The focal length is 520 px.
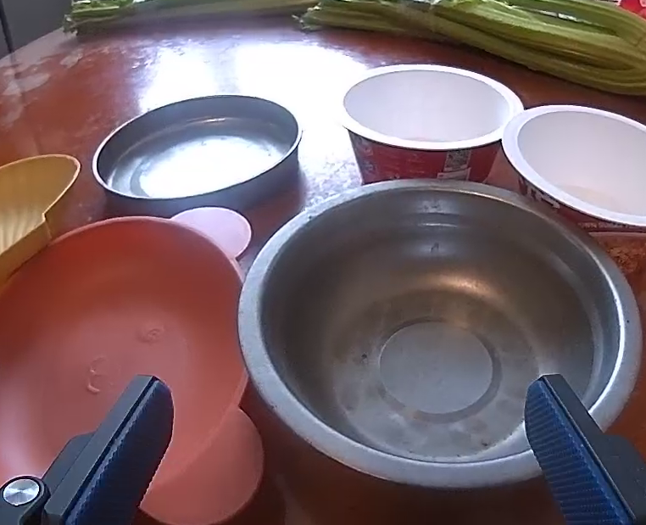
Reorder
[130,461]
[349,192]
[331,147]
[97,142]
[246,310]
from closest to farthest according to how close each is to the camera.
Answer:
[130,461], [246,310], [349,192], [331,147], [97,142]

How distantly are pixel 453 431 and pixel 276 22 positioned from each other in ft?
1.730

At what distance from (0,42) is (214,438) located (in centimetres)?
107.7

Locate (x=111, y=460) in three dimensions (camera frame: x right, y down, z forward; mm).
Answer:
(-38, 36, 84)

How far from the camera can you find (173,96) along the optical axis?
1.427ft

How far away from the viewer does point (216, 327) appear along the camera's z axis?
0.219 meters

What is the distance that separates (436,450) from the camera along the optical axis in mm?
182

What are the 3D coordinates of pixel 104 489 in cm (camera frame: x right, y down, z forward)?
(-3.8, 4.0, 8.0)

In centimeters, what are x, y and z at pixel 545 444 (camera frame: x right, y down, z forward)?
(4.6, 3.9, 9.9)

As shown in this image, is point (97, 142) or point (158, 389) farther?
point (97, 142)

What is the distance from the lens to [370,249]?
0.233m

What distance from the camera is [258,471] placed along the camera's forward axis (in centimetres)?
15.5

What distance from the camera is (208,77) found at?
460 millimetres

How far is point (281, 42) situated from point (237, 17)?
5.20 inches

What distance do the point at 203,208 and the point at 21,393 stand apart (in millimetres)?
127

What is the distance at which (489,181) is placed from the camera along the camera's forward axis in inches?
12.02

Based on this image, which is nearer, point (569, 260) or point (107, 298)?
point (569, 260)

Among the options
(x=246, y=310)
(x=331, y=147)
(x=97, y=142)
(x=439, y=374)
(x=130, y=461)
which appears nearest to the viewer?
(x=130, y=461)

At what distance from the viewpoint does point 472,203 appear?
0.228m

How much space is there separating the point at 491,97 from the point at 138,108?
29.5 cm

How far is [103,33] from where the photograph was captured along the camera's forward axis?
2.038 ft

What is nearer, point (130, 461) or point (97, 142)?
point (130, 461)

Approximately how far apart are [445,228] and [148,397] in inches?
6.47
